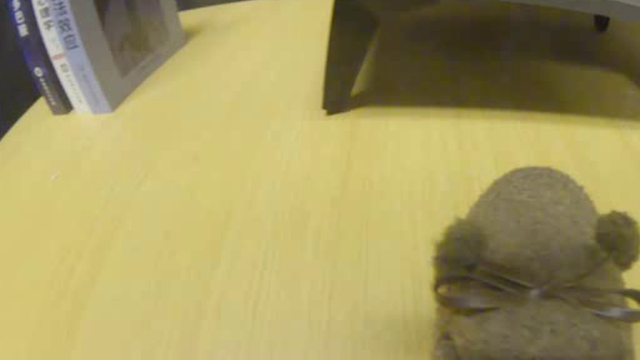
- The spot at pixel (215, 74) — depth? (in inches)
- 17.3in
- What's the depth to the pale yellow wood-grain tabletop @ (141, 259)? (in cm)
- 26.4cm
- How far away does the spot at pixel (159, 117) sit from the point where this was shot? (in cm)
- 39.2cm
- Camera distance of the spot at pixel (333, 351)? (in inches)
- 7.8in
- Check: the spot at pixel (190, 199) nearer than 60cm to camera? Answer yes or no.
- yes
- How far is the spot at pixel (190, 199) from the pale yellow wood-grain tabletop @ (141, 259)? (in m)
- 0.062m
